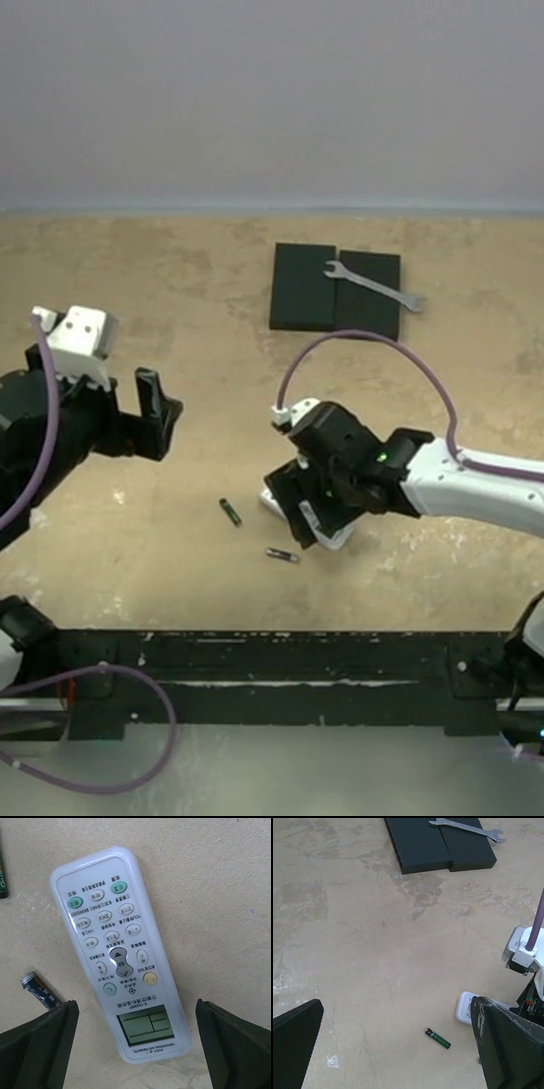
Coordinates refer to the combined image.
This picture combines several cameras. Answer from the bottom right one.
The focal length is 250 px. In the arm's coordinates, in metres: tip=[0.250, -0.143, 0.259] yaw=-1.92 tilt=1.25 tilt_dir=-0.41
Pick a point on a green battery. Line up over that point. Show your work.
Green battery: at (437, 1039)
Spot straight below the gripper: (378, 1039)
Offset right in the picture ≈ 0.089 m
Offset up in the picture ≈ 0.001 m
Picture right, in the arm's axes = (cos(yaw), sin(yaw)) = (cos(-1.92), sin(-1.92)) = (-0.342, -0.940)
Picture up, in the arm's axes = (-sin(yaw), cos(yaw)) = (0.940, -0.342)
Move = offset right × picture right + offset up × picture up = 0.089 × (-0.342, -0.940) + 0.001 × (0.940, -0.342) = (-0.029, -0.084) m
Goal = tip + move = (0.250, -0.143) + (-0.029, -0.084) = (0.221, -0.227) m
Distance to move = √((-0.029)² + (-0.084)²) = 0.089 m
Lined up already (within 0.02 m)? 0.089 ≥ 0.02, so no
